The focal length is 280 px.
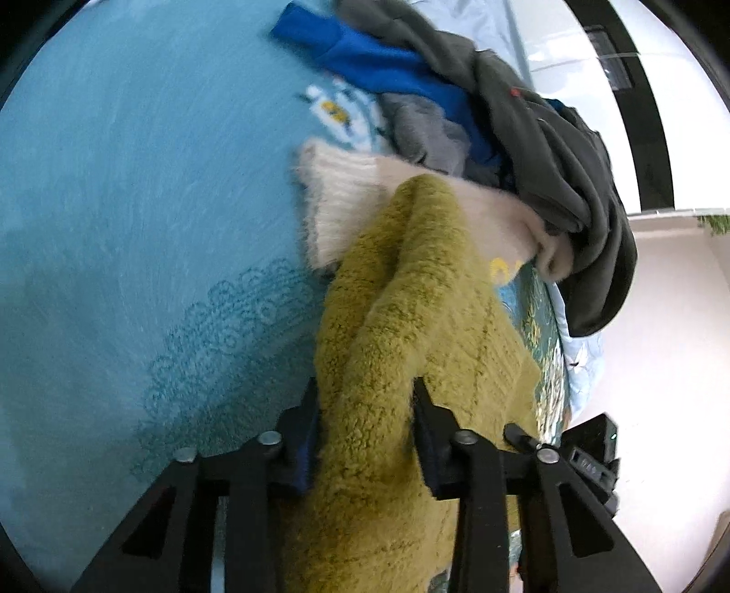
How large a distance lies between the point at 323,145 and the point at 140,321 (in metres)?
0.132

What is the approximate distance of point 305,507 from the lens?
76 mm

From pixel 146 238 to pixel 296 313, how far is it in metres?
0.080

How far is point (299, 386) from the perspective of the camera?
0.133 metres

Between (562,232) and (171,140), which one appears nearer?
(171,140)

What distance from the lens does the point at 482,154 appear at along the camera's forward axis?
0.247 metres

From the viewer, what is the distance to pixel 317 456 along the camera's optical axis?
82mm

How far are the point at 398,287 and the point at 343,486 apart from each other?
0.077 metres

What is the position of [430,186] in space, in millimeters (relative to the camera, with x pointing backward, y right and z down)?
(-146, 38, -70)

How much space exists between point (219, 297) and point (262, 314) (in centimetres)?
2.2

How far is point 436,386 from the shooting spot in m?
0.119

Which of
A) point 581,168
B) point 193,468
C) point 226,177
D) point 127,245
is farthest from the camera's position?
point 581,168

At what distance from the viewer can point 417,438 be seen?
3.44 inches

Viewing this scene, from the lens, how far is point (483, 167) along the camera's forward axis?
0.841 feet

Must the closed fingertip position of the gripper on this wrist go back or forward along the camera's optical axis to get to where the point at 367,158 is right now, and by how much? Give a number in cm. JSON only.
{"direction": "forward", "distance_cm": 3.0}

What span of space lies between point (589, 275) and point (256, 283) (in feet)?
1.289

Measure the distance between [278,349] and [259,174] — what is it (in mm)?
88

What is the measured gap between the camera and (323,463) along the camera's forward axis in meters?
0.081

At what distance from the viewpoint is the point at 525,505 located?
5.5 centimetres

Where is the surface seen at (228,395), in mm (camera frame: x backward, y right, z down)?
(-108, -58, 37)

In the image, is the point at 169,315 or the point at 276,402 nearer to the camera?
the point at 169,315

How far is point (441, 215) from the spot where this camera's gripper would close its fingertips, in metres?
0.093

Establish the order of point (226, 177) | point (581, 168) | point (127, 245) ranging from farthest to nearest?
point (581, 168) > point (226, 177) > point (127, 245)

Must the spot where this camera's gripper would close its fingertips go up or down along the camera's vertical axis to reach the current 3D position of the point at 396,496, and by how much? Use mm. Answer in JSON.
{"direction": "down", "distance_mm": 30}

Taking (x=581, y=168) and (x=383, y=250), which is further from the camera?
(x=581, y=168)

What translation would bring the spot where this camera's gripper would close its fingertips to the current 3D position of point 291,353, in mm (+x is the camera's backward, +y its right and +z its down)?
(-1, -34, -14)

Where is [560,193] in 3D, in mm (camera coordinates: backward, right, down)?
(-218, 204, -121)
